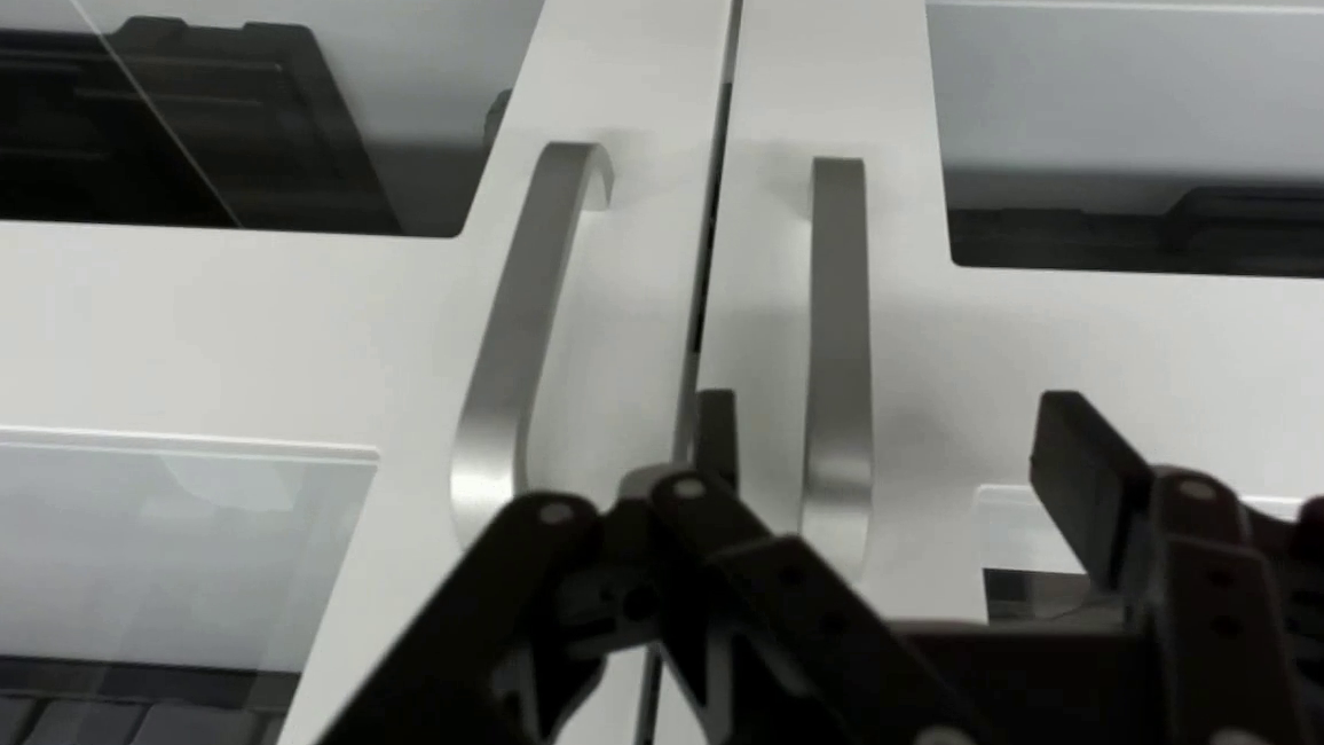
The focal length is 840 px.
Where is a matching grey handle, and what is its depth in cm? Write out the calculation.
Location: (518, 339)
Edge pixels: (484, 332), (548, 346)
Apparent span = √((548 − 484)² + (346 − 332)²) = 66 px
True span ≈ 1.5 cm
Distance = focal length × true span / apparent span = 840 × 1.5 / 66 = 19.1 cm
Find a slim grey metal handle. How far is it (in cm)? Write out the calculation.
Location: (840, 351)
Edge pixels: (809, 366), (871, 368)
Apparent span = √((871 − 809)² + (368 − 366)²) = 62 px
True span ≈ 1.3 cm
Distance = focal length × true span / apparent span = 840 × 1.3 / 62 = 17.6 cm
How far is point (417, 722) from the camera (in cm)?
8.0
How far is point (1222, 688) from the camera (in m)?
0.077
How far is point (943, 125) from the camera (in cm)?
43.1
